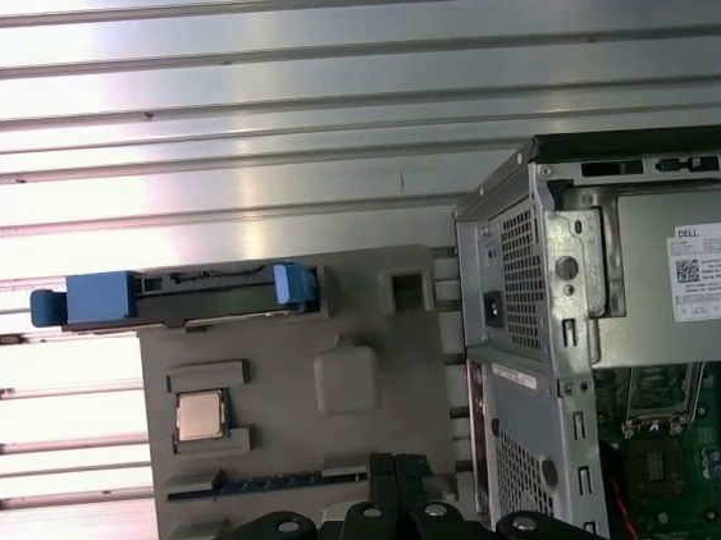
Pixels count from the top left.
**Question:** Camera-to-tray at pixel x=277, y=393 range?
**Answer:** 36.5 centimeters

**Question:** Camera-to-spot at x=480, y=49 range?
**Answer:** 39.4 centimeters

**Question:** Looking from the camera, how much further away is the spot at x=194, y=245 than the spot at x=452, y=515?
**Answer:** 26.7 centimeters

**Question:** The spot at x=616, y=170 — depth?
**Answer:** 21.6 centimeters

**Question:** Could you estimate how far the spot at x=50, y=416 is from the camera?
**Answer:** 37.0 centimeters

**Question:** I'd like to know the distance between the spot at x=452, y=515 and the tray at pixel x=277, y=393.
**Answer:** 26.6 centimeters

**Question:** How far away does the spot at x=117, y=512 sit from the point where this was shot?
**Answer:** 36.6 centimeters

